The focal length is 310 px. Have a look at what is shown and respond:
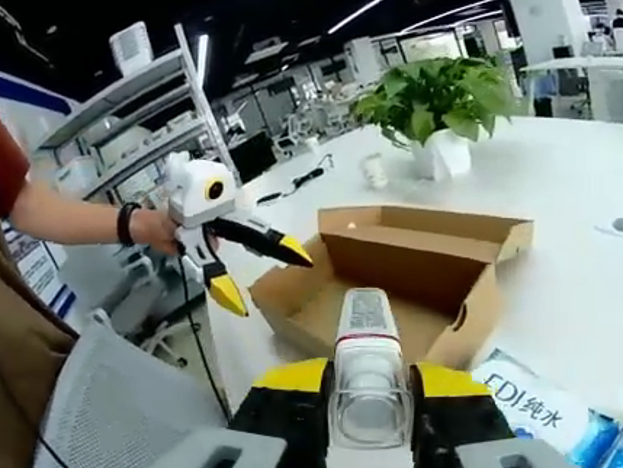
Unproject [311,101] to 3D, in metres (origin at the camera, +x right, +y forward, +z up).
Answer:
(-0.077, 5.965, 2.743)

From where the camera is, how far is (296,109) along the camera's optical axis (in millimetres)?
6064

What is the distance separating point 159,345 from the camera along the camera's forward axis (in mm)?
1906

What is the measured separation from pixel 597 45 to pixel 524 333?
4825 mm

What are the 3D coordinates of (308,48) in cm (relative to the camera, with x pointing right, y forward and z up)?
(-21.6, 557.5, 383.0)

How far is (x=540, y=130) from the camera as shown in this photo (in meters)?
0.722

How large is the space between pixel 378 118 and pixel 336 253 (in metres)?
0.362

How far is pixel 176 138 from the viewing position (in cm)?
223.6

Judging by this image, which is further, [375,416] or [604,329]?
[604,329]

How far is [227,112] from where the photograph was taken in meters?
5.879

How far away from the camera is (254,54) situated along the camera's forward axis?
4803 mm

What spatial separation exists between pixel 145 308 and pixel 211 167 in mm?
1707

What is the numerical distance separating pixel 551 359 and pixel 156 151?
9.086 ft

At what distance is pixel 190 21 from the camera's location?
2.969 metres

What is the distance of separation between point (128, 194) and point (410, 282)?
3.733 meters

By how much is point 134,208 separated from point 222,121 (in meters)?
6.127

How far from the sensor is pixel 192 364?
175.5 centimetres

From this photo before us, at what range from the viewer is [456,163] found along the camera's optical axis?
2.171 ft

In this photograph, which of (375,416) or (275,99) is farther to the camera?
(275,99)

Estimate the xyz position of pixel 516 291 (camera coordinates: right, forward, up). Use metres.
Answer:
(0.252, 0.317, -0.076)

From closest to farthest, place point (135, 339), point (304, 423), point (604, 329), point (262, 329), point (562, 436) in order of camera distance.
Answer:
point (304, 423)
point (562, 436)
point (604, 329)
point (262, 329)
point (135, 339)

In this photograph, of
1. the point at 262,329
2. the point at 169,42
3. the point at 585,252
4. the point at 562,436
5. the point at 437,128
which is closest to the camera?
the point at 562,436

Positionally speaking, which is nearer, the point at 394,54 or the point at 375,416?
the point at 375,416
